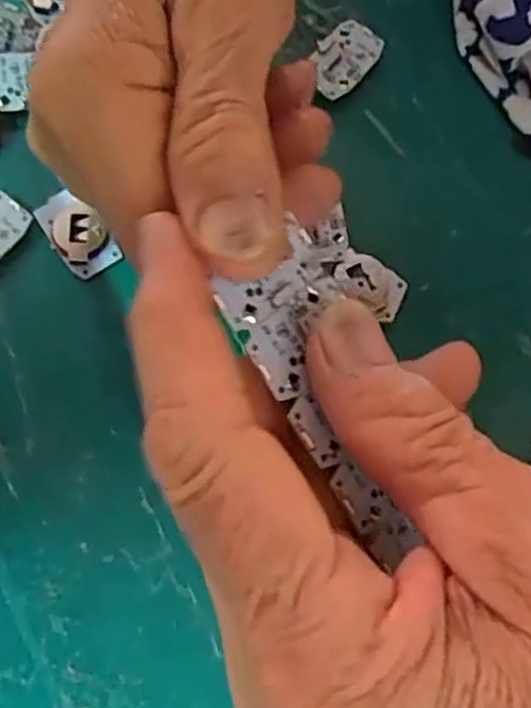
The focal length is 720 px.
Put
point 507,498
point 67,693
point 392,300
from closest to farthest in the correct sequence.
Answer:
point 507,498 < point 67,693 < point 392,300

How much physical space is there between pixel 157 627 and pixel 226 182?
0.130 metres

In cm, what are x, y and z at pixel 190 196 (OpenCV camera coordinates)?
(-1.5, -3.2, 14.4)

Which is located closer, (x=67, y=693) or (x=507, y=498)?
(x=507, y=498)

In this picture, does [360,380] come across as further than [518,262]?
No

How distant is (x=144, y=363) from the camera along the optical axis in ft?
0.428

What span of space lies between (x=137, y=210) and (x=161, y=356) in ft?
0.120

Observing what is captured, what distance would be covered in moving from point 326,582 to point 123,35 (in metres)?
0.111

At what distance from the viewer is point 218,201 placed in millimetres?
145

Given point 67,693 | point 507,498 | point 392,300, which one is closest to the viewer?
point 507,498

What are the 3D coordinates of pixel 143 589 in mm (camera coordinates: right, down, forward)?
(-35, 67, 209)

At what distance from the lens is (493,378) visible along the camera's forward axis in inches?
8.94

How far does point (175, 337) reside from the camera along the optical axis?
0.132 metres

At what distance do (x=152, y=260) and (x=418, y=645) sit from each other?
8.1 centimetres

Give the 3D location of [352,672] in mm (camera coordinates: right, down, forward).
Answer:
(13, 47, 112)

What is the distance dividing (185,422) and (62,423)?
0.334 ft

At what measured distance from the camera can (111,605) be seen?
8.13 inches

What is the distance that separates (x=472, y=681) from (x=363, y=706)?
0.70 inches

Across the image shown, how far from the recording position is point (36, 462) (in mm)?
211

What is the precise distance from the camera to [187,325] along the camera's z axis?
0.133 metres

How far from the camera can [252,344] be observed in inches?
6.07

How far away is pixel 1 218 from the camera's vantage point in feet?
0.717

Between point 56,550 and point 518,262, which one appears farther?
point 518,262
